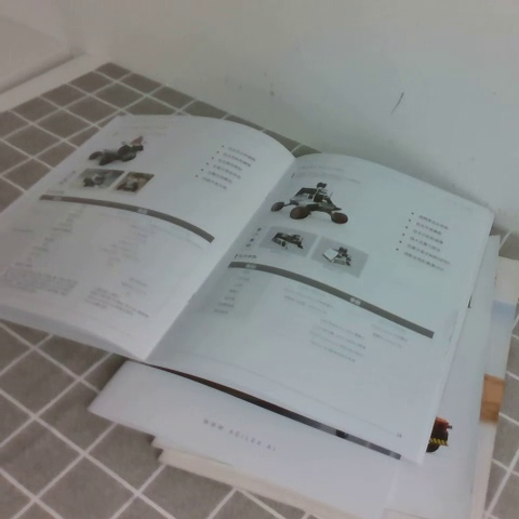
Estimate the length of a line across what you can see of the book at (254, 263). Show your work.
Actual size ≈ 41.9 cm
Edge pixels: (33, 186), (458, 335)
Apparent size = √((458 − 33)² + (335 − 186)²) = 450 px
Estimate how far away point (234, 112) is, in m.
0.745
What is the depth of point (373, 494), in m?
0.423
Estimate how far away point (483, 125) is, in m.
0.582
